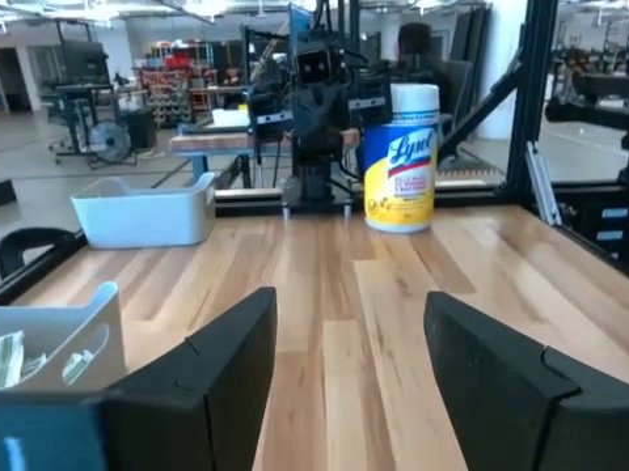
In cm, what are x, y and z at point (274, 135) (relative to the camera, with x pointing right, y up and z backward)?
(-5.4, 13.6, -58.0)

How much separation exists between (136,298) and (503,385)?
49.2 cm

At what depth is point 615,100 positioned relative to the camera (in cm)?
73.2

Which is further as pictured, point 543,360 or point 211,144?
point 211,144

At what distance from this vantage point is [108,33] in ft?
13.908

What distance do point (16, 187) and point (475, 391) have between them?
5038mm

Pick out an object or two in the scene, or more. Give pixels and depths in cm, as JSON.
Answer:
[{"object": "tub", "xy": [401, 138], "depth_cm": 59.4}]

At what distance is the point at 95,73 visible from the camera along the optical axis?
4.302 metres

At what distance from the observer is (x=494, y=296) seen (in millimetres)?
457

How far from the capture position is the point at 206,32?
14.183 feet

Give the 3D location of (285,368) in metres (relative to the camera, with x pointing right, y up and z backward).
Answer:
(-0.026, -0.116, -0.371)

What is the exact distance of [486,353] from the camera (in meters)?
0.074

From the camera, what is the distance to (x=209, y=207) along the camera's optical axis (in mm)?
674

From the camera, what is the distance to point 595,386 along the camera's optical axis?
59mm

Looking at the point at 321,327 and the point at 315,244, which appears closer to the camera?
the point at 321,327

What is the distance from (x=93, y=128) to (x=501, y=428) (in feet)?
16.133

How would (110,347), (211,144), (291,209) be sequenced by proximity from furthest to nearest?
(211,144) > (291,209) > (110,347)

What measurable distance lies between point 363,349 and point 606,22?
4172mm
